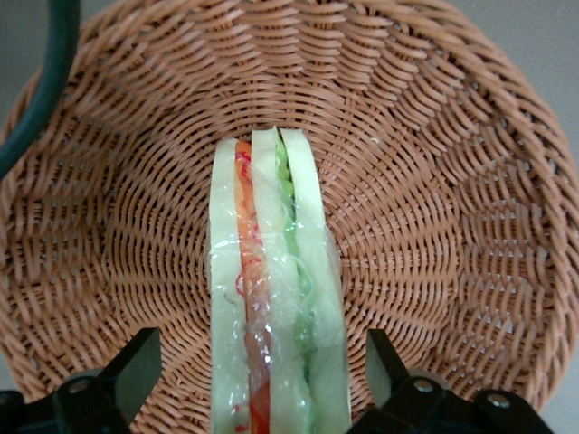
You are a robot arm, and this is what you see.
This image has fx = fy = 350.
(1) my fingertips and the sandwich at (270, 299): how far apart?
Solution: Estimated at 4.2 cm.
